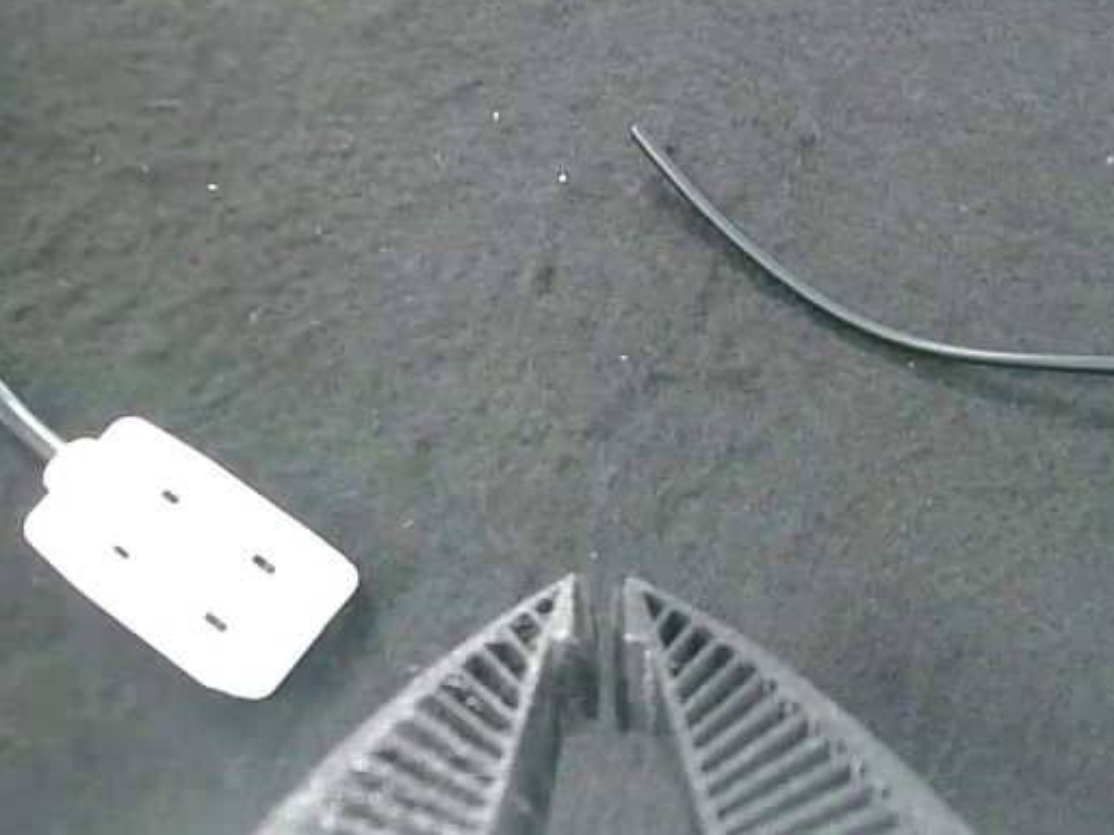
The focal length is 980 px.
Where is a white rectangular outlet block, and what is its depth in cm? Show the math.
Location: (196, 551)
Endpoints: (57, 457), (309, 646)
Apparent size = √((309 − 57)² + (646 − 457)²) = 315 px
True size ≈ 5.6 cm
Depth = focal length × true size ÷ apparent size = 980 × 5.6 ÷ 315 = 17.4 cm
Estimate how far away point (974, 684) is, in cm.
17.8
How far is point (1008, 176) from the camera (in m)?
0.215
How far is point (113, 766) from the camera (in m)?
0.172
